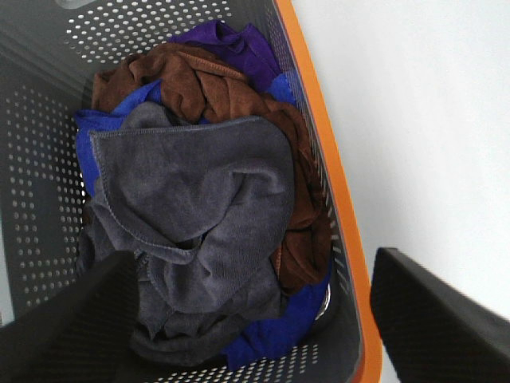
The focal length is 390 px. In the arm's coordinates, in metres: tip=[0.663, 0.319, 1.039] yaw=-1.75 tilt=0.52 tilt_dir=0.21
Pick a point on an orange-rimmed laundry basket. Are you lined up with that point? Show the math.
Orange-rimmed laundry basket: pixel (56, 41)
Going straight down, the gripper lands at: (303, 241)
Error right in the image ≈ -0.244 m
Error up in the image ≈ 0.192 m
Image right, in the arm's axes = (cos(yaw), sin(yaw)) = (cos(-1.75), sin(-1.75)) = (-0.178, -0.984)
Image up, in the arm's axes = (-sin(yaw), cos(yaw)) = (0.984, -0.178)
Move = error right × image right + error up × image up = -0.244 × (-0.178, -0.984) + 0.192 × (0.984, -0.178) = (0.232, 0.206) m
New position = tip + move = (0.663, 0.319) + (0.232, 0.206) = (0.895, 0.525) m
Distance to move = √(0.232² + 0.206²) = 0.310 m
Lined up (within 0.02 m)? 0.310 ≥ 0.02, so no
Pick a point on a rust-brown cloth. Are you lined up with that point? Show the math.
Rust-brown cloth: pixel (201, 85)
Going straight down, the gripper lands at: (303, 241)
Error right in the image ≈ -0.106 m
Error up in the image ≈ 0.156 m
Image right, in the arm's axes = (cos(yaw), sin(yaw)) = (cos(-1.75), sin(-1.75)) = (-0.178, -0.984)
Image up, in the arm's axes = (-sin(yaw), cos(yaw)) = (0.984, -0.178)
Move = error right × image right + error up × image up = -0.106 × (-0.178, -0.984) + 0.156 × (0.984, -0.178) = (0.172, 0.077) m
New position = tip + move = (0.663, 0.319) + (0.172, 0.077) = (0.835, 0.396) m
Distance to move = √(0.172² + 0.077²) = 0.188 m
Lined up (within 0.02 m)? 0.188 ≥ 0.02, so no
